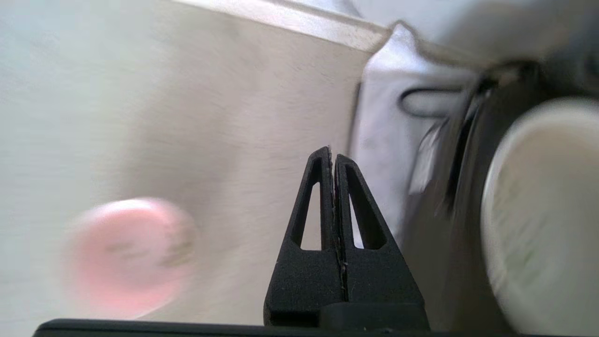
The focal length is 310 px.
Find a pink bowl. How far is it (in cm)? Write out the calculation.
Location: (128, 254)
Edge pixels: (68, 255), (189, 260)
Size in the image = √((189 - 68)² + (260 - 255)²) = 121 px
Real size ≈ 13.2 cm
Distance from the camera = focal length × real size / size in the image = 310 × 13.2 / 121 = 33.8 cm
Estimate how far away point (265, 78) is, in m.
0.423
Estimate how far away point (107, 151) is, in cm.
37.0
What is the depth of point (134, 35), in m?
0.404
